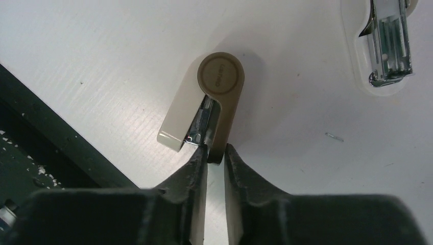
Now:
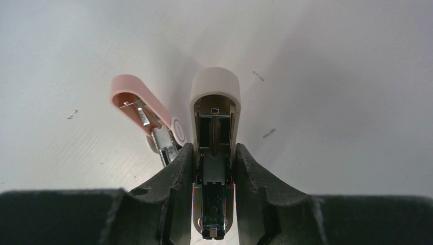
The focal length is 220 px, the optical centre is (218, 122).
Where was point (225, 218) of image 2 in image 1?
moved
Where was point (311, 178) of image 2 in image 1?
out of view
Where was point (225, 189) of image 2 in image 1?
moved
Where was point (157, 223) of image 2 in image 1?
on the gripper
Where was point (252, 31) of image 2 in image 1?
out of view
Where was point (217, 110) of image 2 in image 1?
moved
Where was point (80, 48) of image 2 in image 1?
out of view
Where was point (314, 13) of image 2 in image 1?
out of view
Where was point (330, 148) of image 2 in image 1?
out of view
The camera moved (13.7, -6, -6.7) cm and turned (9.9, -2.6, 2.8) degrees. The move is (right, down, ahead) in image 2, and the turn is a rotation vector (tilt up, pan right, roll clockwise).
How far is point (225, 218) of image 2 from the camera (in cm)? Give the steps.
Match in image 1: it moved, so can't triangulate
Depth ≈ 11.5 cm
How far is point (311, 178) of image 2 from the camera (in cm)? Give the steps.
Match in image 1: out of view, so can't triangulate
Depth ≈ 18.6 cm
